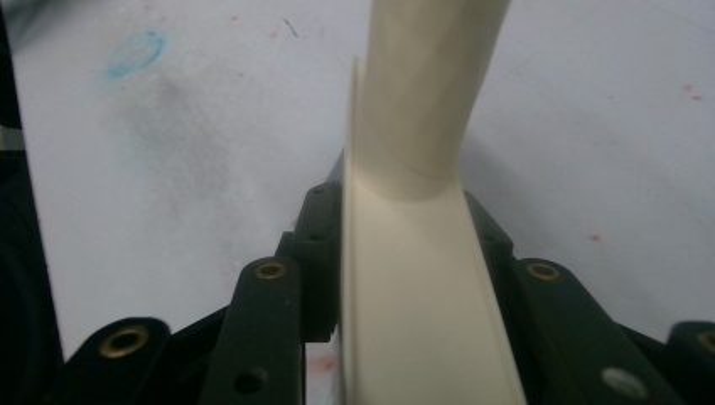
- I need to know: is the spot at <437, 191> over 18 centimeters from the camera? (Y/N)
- N
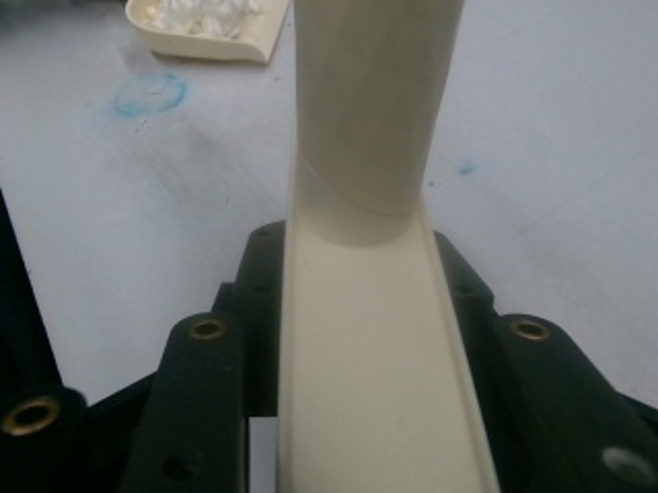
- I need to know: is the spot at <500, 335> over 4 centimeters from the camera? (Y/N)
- Y
